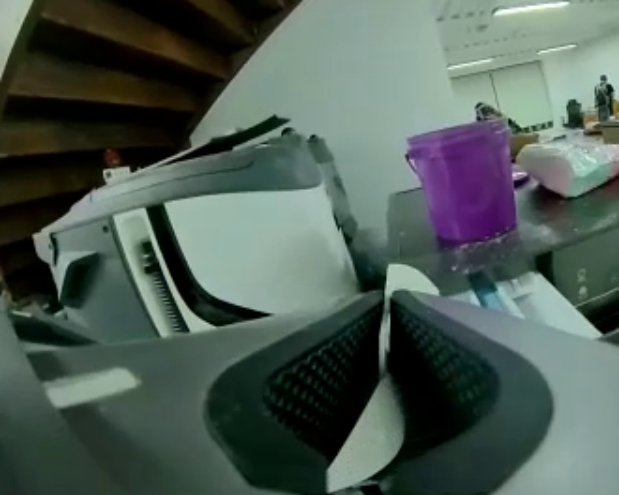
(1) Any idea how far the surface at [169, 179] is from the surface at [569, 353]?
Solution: Around 58.6 centimeters
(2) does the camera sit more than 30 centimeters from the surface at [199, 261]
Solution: Yes
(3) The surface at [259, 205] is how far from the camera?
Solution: Around 51.3 centimeters
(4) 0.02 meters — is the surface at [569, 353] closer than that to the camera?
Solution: No
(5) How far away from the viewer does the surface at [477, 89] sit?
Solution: Around 330.7 centimeters
